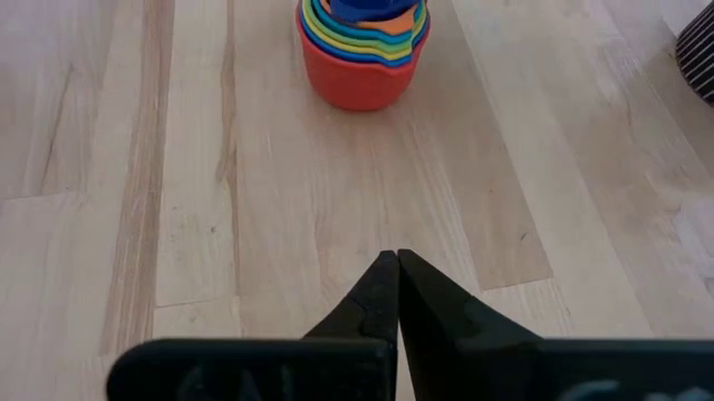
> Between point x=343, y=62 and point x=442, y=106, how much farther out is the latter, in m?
About 0.054 m
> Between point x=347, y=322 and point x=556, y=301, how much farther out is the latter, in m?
About 0.149 m
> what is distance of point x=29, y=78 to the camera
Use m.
About 0.257 m
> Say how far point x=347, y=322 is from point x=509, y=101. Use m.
About 0.256 m
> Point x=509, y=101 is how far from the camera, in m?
About 0.271 m
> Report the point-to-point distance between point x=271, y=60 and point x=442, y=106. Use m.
About 0.134 m
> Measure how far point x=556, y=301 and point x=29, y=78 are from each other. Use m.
About 0.385 m
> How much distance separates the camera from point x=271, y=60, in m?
About 0.275 m
